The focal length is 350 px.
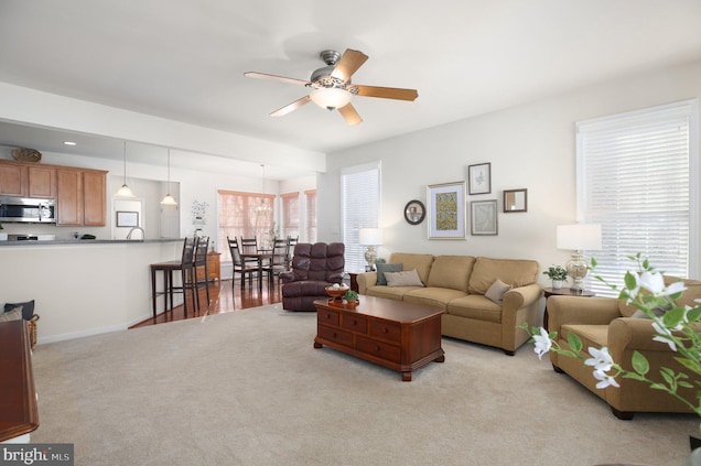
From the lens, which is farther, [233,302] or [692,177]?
[233,302]

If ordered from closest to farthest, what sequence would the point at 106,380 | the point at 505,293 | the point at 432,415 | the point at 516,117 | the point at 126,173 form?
the point at 432,415 < the point at 106,380 < the point at 505,293 < the point at 516,117 < the point at 126,173

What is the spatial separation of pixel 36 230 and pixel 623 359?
336 inches

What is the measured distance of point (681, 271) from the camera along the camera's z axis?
3.26 meters

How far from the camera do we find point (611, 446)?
200 centimetres

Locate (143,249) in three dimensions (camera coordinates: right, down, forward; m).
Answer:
(-2.96, 0.24, 4.94)

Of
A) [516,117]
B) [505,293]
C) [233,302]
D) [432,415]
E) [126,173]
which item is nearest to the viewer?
[432,415]

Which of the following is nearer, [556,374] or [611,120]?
[556,374]

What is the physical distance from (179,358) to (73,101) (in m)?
3.12

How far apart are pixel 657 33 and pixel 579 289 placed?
7.57ft

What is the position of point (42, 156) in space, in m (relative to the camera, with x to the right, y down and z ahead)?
(-5.62, -1.39, 6.30)

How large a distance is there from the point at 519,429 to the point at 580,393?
820mm

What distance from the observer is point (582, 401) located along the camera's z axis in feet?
8.21

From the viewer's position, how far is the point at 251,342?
3.85 m

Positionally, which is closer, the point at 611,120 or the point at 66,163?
the point at 611,120

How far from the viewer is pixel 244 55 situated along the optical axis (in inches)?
119

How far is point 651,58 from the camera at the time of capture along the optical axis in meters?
3.15

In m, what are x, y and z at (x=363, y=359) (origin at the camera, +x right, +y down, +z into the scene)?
(0.12, 1.21, 3.30)

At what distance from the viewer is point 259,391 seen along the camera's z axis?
2672mm

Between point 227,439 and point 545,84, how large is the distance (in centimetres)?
426

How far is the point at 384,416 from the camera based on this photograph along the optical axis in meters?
2.31

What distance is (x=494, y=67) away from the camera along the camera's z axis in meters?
3.28

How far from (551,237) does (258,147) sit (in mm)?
4438
